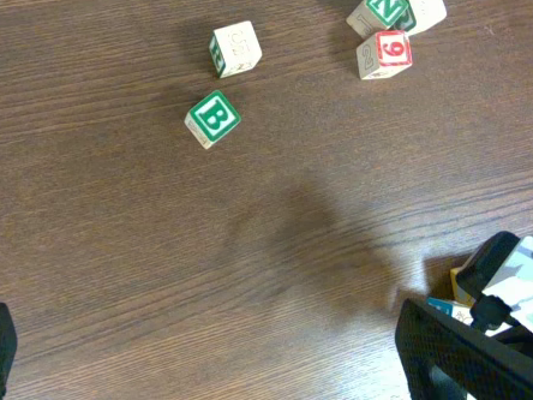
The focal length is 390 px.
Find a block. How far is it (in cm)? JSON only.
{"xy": [235, 47], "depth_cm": 29.7}
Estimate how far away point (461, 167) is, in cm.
35.4
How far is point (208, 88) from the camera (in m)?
0.32
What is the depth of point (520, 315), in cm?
21.0
